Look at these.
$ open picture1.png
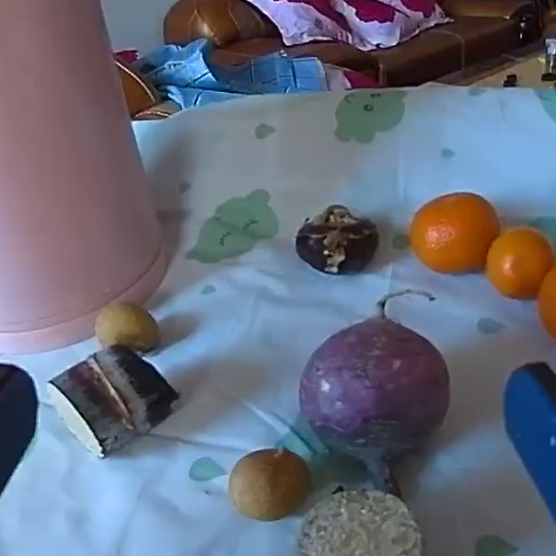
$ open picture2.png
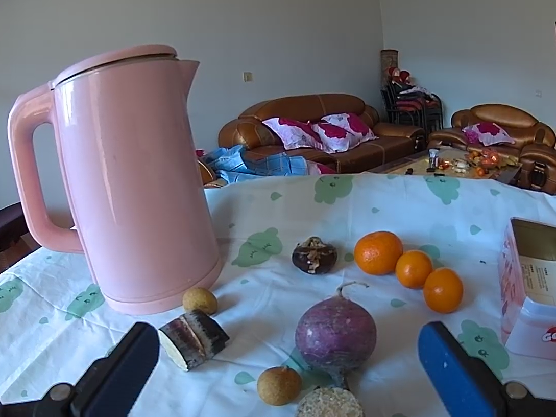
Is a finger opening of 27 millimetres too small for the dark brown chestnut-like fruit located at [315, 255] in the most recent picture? Yes
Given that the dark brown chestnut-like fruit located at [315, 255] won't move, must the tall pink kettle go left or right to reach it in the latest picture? right
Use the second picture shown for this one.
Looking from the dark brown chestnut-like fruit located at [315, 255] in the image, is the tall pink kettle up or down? up
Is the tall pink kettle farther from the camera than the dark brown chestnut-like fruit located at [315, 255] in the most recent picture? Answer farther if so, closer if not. closer
